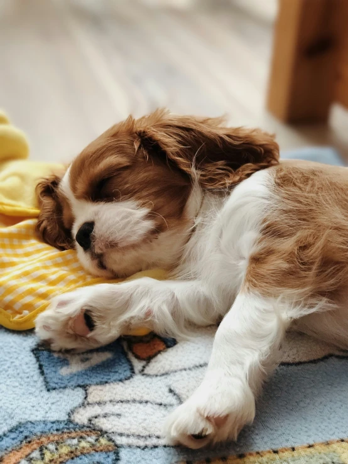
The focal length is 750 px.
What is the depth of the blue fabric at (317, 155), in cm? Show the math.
Opposite edges: (280, 155), (345, 164)
Actual size ≈ 7.1 cm
Size in pixels = √((345 - 280)² + (164 - 155)²) = 66 px
Distance from the camera = focal length · actual size / size in pixels = 750 · 7.1 / 66 = 80.7 cm
